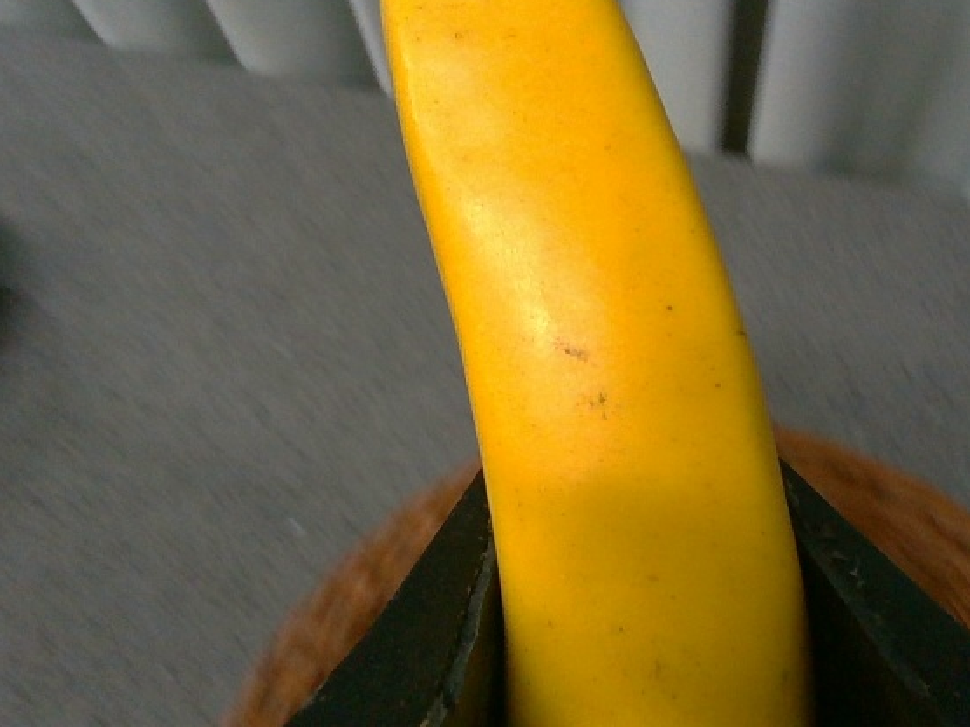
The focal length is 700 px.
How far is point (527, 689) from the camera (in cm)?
7.2
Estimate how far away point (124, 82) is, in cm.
56.7
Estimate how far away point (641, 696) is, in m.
0.067
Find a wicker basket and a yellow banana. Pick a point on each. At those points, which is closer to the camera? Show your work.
Wicker basket: at (930, 551), depth ~ 21.2 cm
Yellow banana: at (564, 328), depth ~ 7.3 cm
Compare the depths: 7.3 < 21.2
Closer to the camera: yellow banana
